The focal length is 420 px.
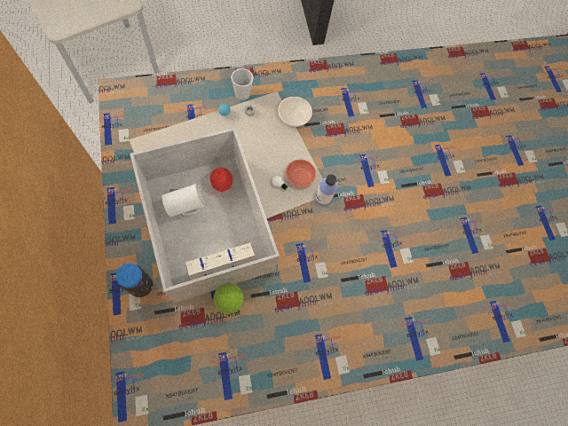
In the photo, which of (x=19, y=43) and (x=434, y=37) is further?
(x=434, y=37)

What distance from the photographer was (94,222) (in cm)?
182.5

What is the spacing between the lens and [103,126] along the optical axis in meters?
1.384

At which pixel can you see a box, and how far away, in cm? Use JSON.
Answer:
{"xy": [220, 261], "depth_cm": 115.9}

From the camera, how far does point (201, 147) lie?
124.9 cm

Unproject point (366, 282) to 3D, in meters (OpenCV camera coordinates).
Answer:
(0.245, 0.208, 1.270)

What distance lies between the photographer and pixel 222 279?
1125 mm

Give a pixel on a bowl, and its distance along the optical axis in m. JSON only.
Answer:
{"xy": [295, 111], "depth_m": 1.458}

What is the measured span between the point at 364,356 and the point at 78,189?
1250mm

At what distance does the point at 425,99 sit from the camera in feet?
5.016

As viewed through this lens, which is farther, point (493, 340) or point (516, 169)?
point (516, 169)

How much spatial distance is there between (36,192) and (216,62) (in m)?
1.416

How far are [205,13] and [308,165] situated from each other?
1.645 meters

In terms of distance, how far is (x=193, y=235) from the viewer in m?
1.272

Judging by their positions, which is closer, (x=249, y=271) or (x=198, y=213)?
(x=249, y=271)

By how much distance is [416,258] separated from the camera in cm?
131.0

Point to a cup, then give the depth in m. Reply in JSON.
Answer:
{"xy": [242, 80], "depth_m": 1.447}

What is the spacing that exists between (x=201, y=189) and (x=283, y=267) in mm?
355

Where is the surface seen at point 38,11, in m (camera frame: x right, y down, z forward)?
(-1.077, -0.882, 1.863)

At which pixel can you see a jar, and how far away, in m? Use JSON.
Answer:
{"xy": [134, 280], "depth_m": 1.076}

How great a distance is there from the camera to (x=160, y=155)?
121.5 cm
